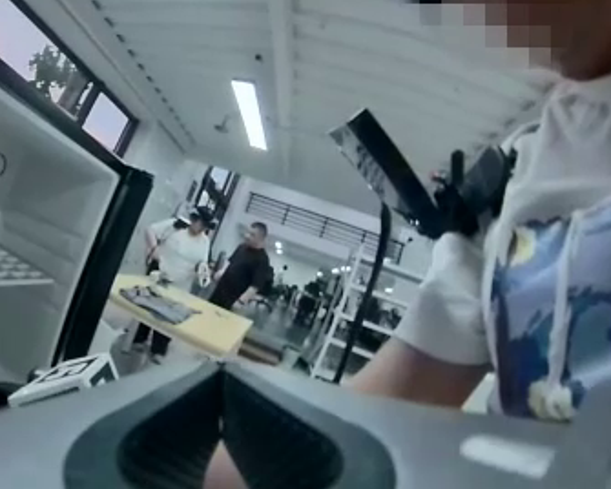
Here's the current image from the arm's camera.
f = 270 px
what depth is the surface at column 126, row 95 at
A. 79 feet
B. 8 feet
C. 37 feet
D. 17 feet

B.

